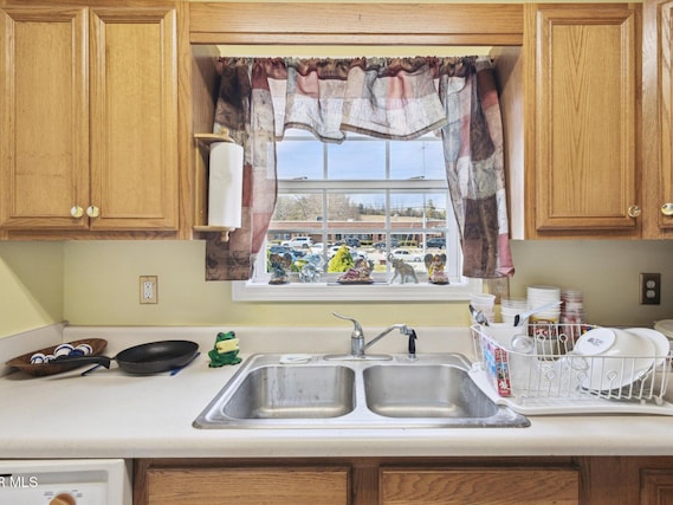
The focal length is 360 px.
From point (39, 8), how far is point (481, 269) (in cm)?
179

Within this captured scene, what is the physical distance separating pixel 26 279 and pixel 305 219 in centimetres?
109

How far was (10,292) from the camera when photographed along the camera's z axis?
134 centimetres

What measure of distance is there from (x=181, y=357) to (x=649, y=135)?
1.78m

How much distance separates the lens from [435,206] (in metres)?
1.68

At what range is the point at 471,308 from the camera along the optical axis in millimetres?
1468

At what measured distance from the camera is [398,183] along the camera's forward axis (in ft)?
5.46

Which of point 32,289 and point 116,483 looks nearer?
point 116,483

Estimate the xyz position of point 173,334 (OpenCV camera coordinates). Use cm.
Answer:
(-68, 34, 153)

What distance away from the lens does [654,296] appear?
4.77 ft

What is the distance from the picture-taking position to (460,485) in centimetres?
84

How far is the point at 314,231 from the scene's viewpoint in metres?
1.70

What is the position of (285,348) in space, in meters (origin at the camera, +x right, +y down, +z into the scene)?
(-0.21, 0.40, 1.52)

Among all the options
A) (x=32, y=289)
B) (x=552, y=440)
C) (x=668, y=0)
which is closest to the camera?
(x=552, y=440)

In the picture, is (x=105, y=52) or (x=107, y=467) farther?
(x=105, y=52)

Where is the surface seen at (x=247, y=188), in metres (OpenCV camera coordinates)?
(-0.36, -0.26, 1.47)

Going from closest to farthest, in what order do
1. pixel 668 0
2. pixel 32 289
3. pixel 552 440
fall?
pixel 552 440 → pixel 668 0 → pixel 32 289

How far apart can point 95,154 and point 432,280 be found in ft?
4.44

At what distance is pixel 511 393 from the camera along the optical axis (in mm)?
998

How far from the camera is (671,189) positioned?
3.61 feet

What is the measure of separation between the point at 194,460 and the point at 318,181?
118cm

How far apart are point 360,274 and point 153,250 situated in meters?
0.90
